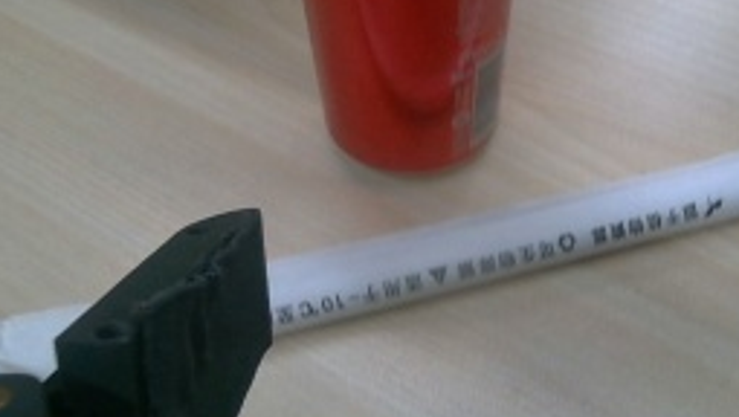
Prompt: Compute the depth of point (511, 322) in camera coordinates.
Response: Roughly 167 mm

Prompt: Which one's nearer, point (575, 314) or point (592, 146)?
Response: Point (575, 314)

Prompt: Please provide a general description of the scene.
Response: A red can stands on a pale tabletop near the top of the view. A long, slender white item printed with dark characters lies diagonally across the table, and a black gripper finger extends over it from the lower left.

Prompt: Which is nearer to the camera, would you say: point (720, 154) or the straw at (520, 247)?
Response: The straw at (520, 247)

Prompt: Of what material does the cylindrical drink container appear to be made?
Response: It appears to be made of metal.

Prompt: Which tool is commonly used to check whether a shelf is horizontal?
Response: A spirit level

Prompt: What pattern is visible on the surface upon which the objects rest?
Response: Light wood grain

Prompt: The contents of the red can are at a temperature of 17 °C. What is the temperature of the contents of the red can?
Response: The contents of the red can are at 17 °C.

